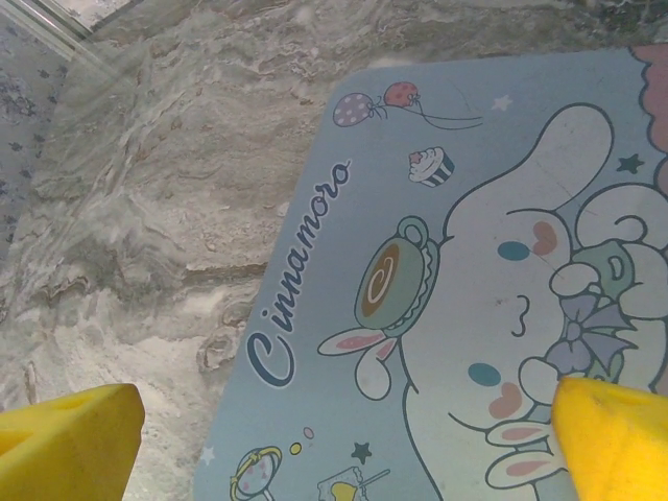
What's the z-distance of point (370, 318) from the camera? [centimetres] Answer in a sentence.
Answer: In this image, the depth of point (370, 318) is roughly 20.8 centimetres.
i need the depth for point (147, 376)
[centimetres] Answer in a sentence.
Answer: Point (147, 376) has a depth from the camera of 27.1 centimetres.
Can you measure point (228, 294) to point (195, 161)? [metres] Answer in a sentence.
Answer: As the crow flies, point (228, 294) to point (195, 161) is 0.127 metres.
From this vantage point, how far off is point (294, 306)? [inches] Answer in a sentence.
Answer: In camera coordinates, point (294, 306) has a depth of 9.2 inches.
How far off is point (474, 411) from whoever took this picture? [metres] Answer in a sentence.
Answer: Point (474, 411) appears at a camera distance of 0.172 metres.
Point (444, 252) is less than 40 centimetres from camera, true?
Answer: yes
